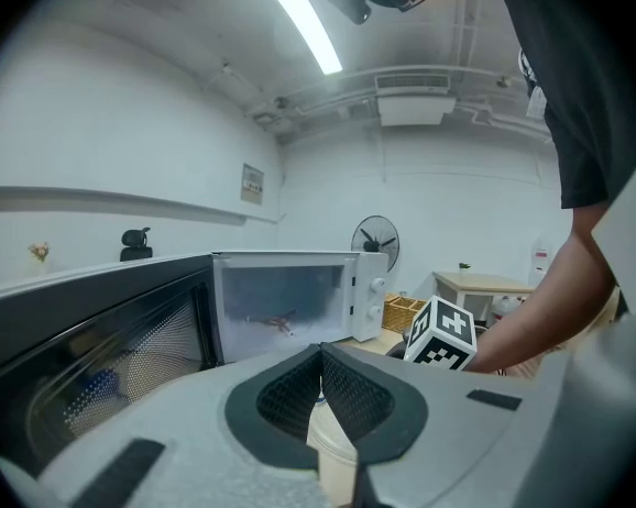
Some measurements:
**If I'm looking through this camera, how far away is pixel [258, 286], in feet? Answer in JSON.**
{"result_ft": 1.8}

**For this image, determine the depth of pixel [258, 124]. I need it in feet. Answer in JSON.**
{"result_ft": 7.5}

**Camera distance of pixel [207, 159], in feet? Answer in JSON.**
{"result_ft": 5.4}

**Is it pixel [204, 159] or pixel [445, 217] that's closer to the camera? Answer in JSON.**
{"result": "pixel [204, 159]"}

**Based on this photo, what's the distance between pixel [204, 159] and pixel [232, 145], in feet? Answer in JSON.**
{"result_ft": 1.7}

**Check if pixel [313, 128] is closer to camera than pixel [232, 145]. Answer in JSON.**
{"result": false}

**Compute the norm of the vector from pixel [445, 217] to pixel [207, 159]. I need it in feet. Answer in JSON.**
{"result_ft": 10.3}

